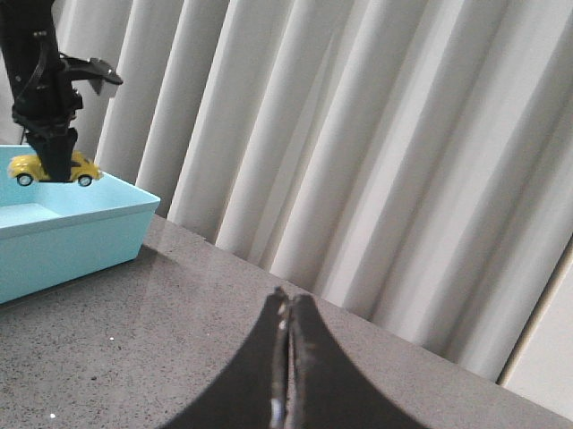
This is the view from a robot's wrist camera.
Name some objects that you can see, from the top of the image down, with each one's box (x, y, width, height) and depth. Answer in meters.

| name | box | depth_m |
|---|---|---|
| white curtain | [56, 0, 517, 380] | 0.704 |
| light blue box | [0, 145, 159, 158] | 0.494 |

